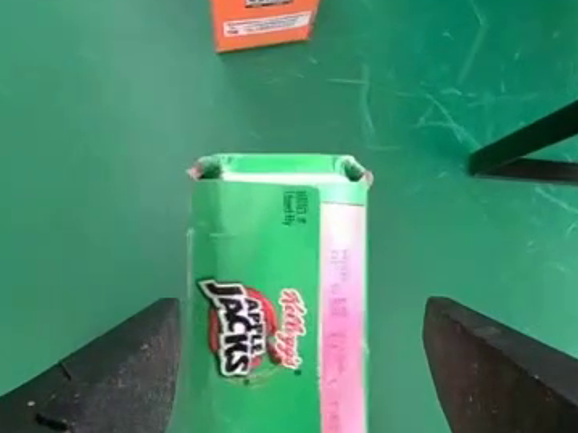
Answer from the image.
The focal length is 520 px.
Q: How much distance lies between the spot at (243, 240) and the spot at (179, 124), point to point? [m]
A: Around 0.151 m, point to point.
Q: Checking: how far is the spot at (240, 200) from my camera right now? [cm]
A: The spot at (240, 200) sits about 9.9 cm away.
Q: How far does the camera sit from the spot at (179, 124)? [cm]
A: About 23.6 cm from the camera.
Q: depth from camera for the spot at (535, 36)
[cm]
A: Around 25.4 cm.
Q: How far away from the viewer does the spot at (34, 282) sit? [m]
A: Depth: 0.224 m.
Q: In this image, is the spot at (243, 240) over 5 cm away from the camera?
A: yes
